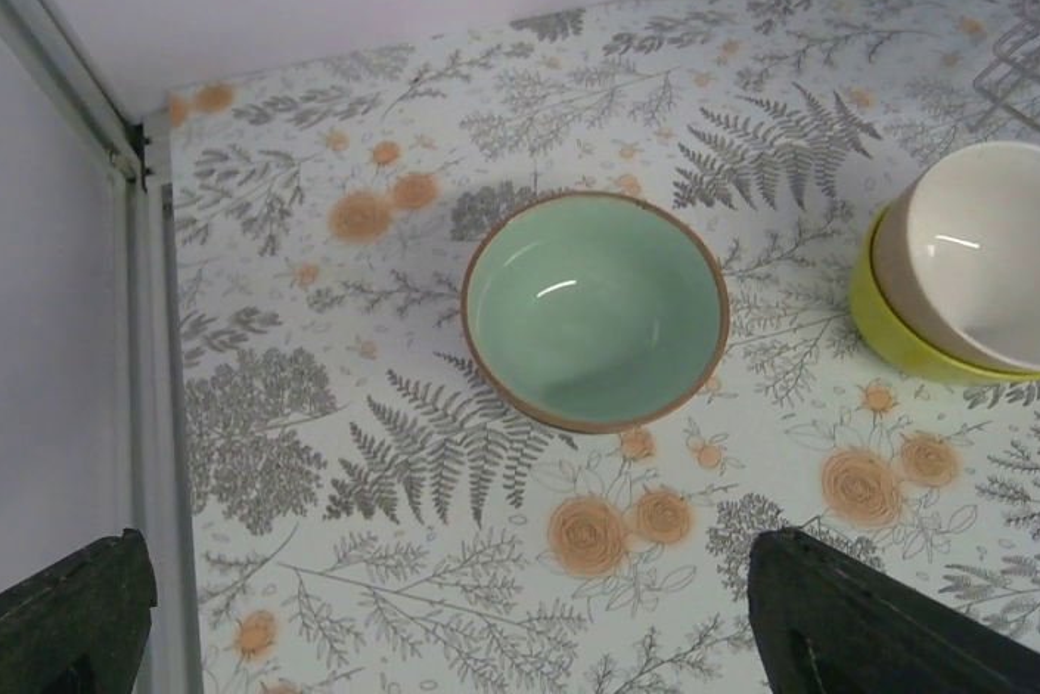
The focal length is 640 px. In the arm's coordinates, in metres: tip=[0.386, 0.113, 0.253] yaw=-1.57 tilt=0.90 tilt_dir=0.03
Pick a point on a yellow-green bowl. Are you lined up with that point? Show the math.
Yellow-green bowl: at (899, 346)
Going straight down, the gripper lands at: (468, 627)
Gap right in the picture ≈ 0.224 m
Gap up in the picture ≈ 0.128 m
Picture right, in the arm's axes = (cos(yaw), sin(yaw)) = (cos(-1.57), sin(-1.57)) = (0.001, -1.000)
Picture up, in the arm's axes = (-sin(yaw), cos(yaw)) = (1.000, 0.001)
Move = gap right × picture right + gap up × picture up = 0.224 × (0.001, -1.000) + 0.128 × (1.000, 0.001) = (0.128, -0.224) m
Goal = tip + move = (0.386, 0.113) + (0.128, -0.224) = (0.514, -0.111) m
Distance to move = √(0.128² + (-0.224)²) = 0.258 m
Lined up (within 0.02 m)? 0.258 ≥ 0.02, so no
